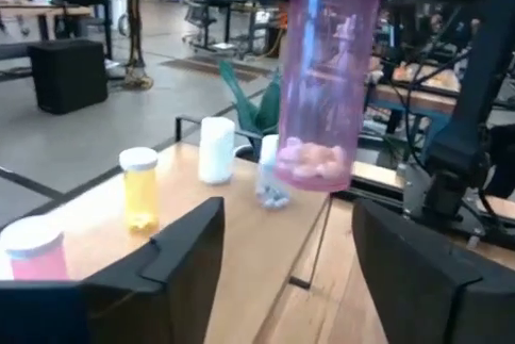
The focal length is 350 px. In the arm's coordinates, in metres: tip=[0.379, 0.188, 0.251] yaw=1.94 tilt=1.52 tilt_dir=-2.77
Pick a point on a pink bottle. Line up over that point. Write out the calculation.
Pink bottle: pixel (33, 250)
Going straight down, the gripper lands at: (295, 215)
Offset right in the image ≈ -0.117 m
Offset up in the image ≈ 0.039 m (as if seen from straight overhead; perspective puts the point's pixel below the landing spot)
Image right, in the arm's axes = (cos(yaw), sin(yaw)) = (cos(1.94), sin(1.94)) = (-0.361, 0.933)
Image up, in the arm's axes = (-sin(yaw), cos(yaw)) = (-0.933, -0.361)
Move = offset right × image right + offset up × image up = -0.117 × (-0.361, 0.933) + 0.039 × (-0.933, -0.361) = (0.006, -0.123) m
Target = tip + move = (0.379, 0.188) + (0.006, -0.123) = (0.385, 0.065) m
Length of the move = √(0.006² + (-0.123)²) = 0.123 m
Lined up before moving (within 0.02 m)? 0.123 ≥ 0.02, so no
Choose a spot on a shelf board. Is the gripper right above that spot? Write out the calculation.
Shelf board: pixel (82, 216)
Going straight down, the gripper lands at: (295, 215)
Offset right in the image ≈ -0.152 m
Offset up in the image ≈ 0.146 m
Image right, in the arm's axes = (cos(yaw), sin(yaw)) = (cos(1.94), sin(1.94)) = (-0.361, 0.933)
Image up, in the arm's axes = (-sin(yaw), cos(yaw)) = (-0.933, -0.361)
Move = offset right × image right + offset up × image up = -0.152 × (-0.361, 0.933) + 0.146 × (-0.933, -0.361) = (-0.081, -0.195) m
Target = tip + move = (0.379, 0.188) + (-0.081, -0.195) = (0.298, -0.007) m
Length of the move = √((-0.081)² + (-0.195)²) = 0.211 m
Lined up (within 0.02 m)? 0.211 ≥ 0.02, so no
